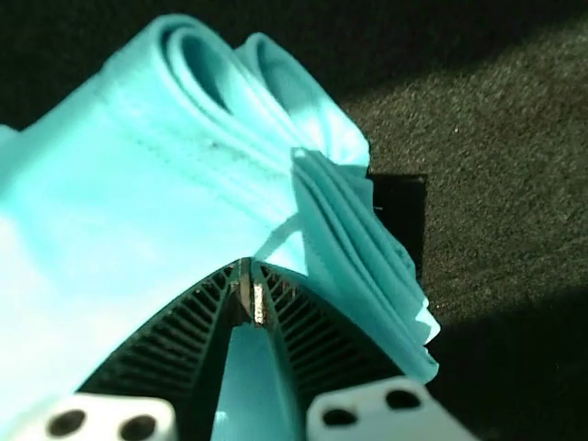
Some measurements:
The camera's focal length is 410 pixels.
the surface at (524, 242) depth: 137mm
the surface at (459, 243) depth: 138mm
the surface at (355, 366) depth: 88mm
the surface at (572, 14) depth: 123mm
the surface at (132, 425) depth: 73mm
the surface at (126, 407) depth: 75mm
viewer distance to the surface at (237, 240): 130mm
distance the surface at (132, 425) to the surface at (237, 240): 66mm
